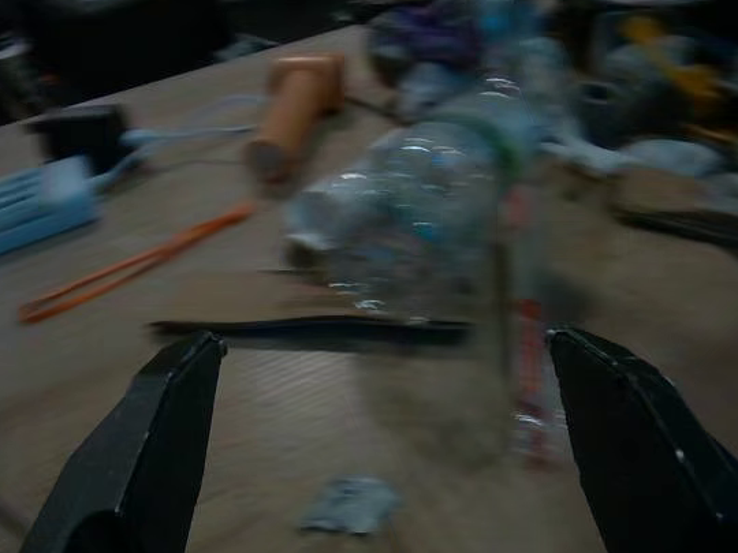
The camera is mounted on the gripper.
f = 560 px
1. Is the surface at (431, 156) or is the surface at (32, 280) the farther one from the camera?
surface at (32, 280)
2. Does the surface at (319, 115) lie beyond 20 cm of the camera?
Yes
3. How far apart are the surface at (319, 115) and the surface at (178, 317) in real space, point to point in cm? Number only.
21.9
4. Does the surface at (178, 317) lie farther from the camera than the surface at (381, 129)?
No
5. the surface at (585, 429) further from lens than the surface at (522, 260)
No
